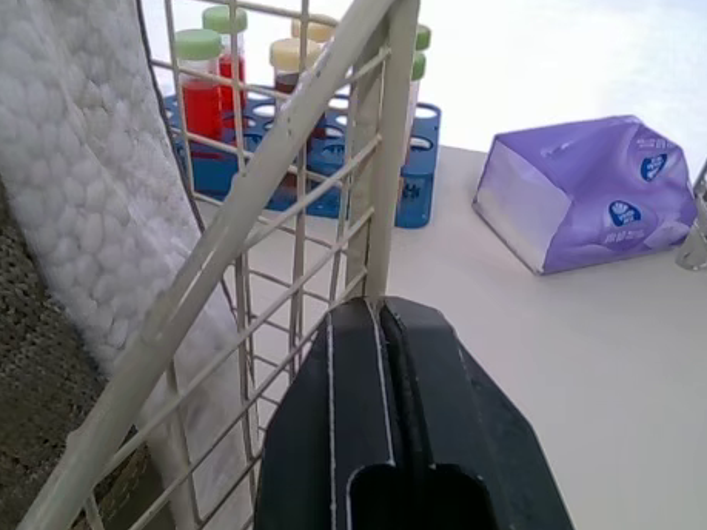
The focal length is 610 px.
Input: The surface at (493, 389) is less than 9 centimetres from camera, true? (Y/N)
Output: Y
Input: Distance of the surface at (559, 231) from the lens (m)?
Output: 0.412
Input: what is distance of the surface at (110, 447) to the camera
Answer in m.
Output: 0.072
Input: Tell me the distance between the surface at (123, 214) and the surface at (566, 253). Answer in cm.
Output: 37.5
